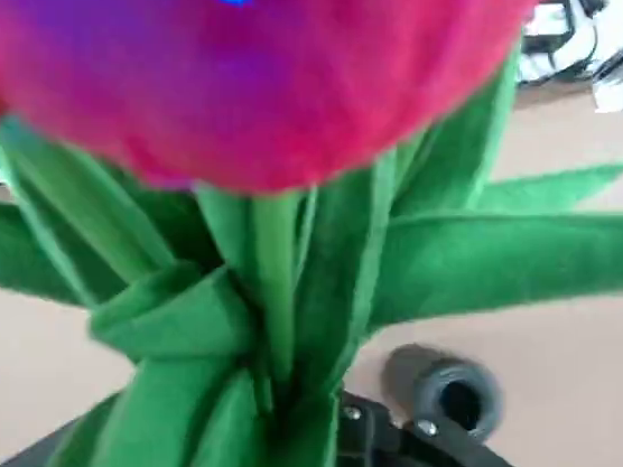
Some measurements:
Looking at this photo, what's the depth of pixel x=484, y=394?
About 457 mm.
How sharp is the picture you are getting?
It is rather blurry, with the flower and leaves looking soft.
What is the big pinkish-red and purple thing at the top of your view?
A flower, seemingly artificial
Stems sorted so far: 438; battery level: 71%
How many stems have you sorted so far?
438 stems
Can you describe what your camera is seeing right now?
A pink and purple flower with green, fabric-like leaves fills most of my view, with a dark grey cylindrical object and black gripper parts near the bottom and a pale surface behind.
I'd like the distance from the camera to the spot @ x=446, y=390.
It's roughly 477 mm from the lens.
